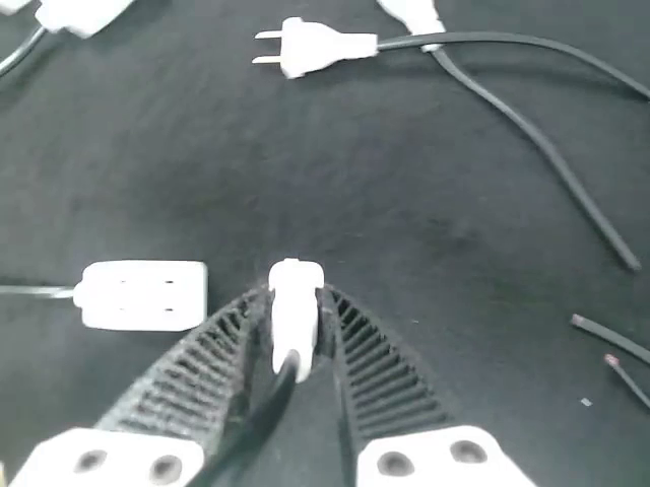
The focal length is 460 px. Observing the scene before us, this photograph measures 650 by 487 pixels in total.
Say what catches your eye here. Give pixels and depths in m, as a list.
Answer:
- white corded plug [296, 323]: 0.120 m

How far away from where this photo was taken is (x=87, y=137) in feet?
0.714

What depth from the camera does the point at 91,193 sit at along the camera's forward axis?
0.217 metres

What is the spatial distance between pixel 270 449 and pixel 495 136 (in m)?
0.175

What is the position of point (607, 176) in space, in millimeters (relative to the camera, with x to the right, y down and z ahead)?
(121, -30, 204)

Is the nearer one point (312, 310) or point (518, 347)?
point (312, 310)

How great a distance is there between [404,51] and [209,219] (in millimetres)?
119

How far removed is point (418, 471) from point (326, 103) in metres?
0.172

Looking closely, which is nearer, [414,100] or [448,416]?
[448,416]

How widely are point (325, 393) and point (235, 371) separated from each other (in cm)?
12.1

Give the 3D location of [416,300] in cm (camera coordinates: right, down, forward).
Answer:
(3.7, 2.6, 20.7)

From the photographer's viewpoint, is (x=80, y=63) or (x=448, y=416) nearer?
(x=448, y=416)

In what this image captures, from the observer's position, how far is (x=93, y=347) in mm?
215

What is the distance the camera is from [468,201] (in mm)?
207

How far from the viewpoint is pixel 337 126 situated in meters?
0.211

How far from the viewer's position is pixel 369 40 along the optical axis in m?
0.207

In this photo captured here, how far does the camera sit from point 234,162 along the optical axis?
21.3cm

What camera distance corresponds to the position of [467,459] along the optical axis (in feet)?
0.254
